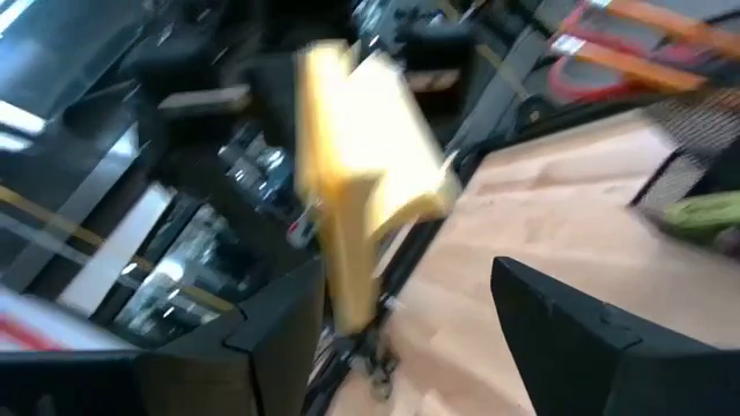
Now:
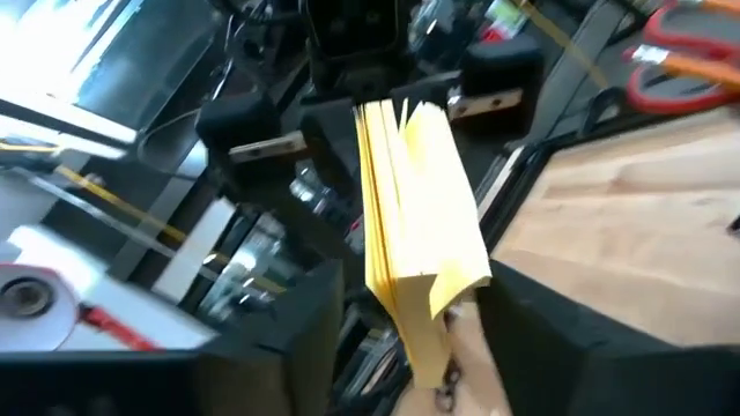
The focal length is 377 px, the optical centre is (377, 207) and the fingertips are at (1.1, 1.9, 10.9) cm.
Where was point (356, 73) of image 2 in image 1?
[303, 32]
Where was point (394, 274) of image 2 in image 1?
[338, 171]
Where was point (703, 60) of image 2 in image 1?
[614, 52]
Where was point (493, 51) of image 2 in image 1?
[431, 30]
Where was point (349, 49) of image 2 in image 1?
[297, 9]
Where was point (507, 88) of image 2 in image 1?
[444, 68]
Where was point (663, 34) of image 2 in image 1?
[578, 28]
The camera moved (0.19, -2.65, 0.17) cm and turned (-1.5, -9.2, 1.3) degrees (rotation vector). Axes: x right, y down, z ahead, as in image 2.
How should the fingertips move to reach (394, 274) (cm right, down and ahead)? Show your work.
Match in image 1: (338, 171)
Lens distortion: small
Without the rotation = (338, 171) rotated by (1.5, 9.2, -1.3) degrees = (398, 161)
Parallax in y = 161 − 274 = -113 px
Pixels from centre = 161 − 207 = -46 px
Depth = (focal length × move down − pixels from centre × move ahead) ÷ parallax = (377 × (-2.65) − (-46) × 0.17) ÷ (-113) = (-999.05 − (-7.82)) ÷ (-113) = -991.23 ÷ (-113) = 8.8 cm
Right of the camera = (x − centre x) × depth ÷ focal length = (394 − 377) × 8.8 ÷ 377 = 0.4 cm
Down from the camera = (y − centre y) × depth ÷ focal length = (274 − 207) × 8.8 ÷ 377 = 1.6 cm
Offset = (right, down, depth) − fingertips = (0.4, 1.6, 8.8) − (1.1, 1.9, 10.9) = (-0.7, -0.3, -2.1) cm
Between the fingers? maybe
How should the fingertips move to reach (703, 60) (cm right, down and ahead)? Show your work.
Match in image 1: (614, 52)
Lens distortion: small
Without the rotation = (614, 52) rotated by (1.5, 9.2, -1.3) degrees = (708, 13)
Parallax in y = 13 − 60 = -47 px
Pixels from centre = 13 − 207 = -194 px
Depth = (focal length × move down − pixels from centre × move ahead) ÷ parallax = (377 × (-2.65) − (-194) × 0.17) ÷ (-47) = (-999.05 − (-32.98)) ÷ (-47) = -966.07 ÷ (-47) = 20.6 cm
Right of the camera ≈ 18.0 cm
Down from the camera ≈ -8.1 cm
Offset = (right, down, depth) − fingertips = (18.0, -8.1, 20.6) − (1.1, 1.9, 10.9) = (16.9, -10.0, 9.7) cm
Between the fingers? no
